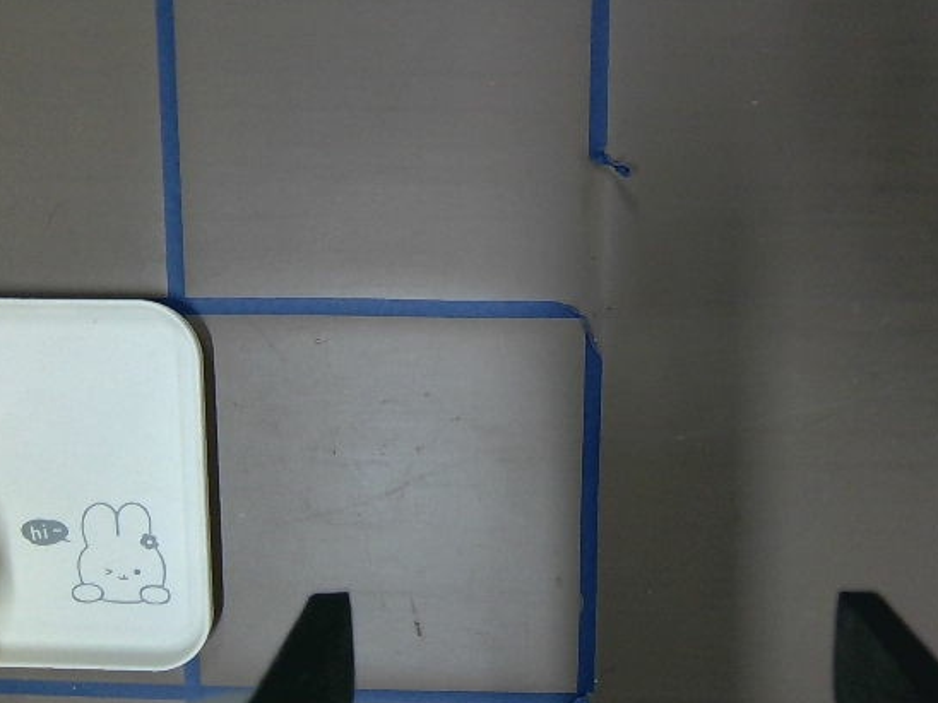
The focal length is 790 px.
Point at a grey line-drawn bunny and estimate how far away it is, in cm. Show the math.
Location: (122, 568)
Edge pixels: (121, 505), (121, 602)
Span in pixels = 602 - 505 = 97 px
Actual span: about 6.1 cm
Distance = focal length * actual span / span in pixels = 790 * 6.1 / 97 = 49.7 cm
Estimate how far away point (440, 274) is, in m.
0.45
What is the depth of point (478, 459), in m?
0.47
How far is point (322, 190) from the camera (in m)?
0.45
